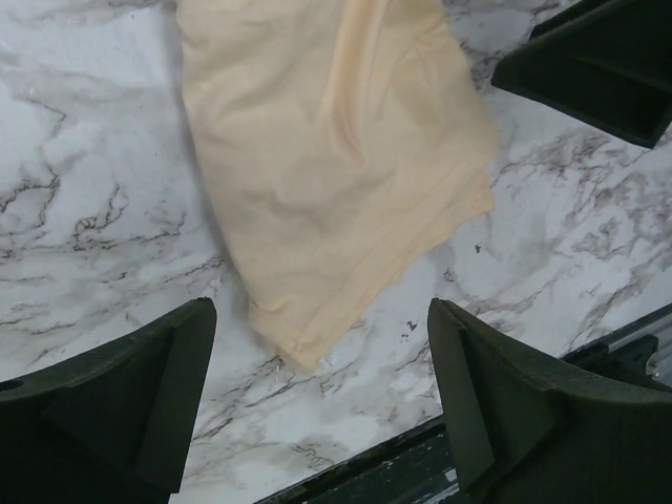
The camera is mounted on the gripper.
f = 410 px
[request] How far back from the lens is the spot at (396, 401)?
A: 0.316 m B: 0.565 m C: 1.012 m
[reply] A
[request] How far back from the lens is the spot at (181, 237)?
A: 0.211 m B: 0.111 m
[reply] A
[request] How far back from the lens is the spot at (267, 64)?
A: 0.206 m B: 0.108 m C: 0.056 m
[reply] A
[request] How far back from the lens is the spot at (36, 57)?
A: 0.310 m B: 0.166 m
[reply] B
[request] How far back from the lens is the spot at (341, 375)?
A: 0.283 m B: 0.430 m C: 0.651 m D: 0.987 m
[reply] A
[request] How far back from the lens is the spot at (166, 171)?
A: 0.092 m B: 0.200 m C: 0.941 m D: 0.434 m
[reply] B
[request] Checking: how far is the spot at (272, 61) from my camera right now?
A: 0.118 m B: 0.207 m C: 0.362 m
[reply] B
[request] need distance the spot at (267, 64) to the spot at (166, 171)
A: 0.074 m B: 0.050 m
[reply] A
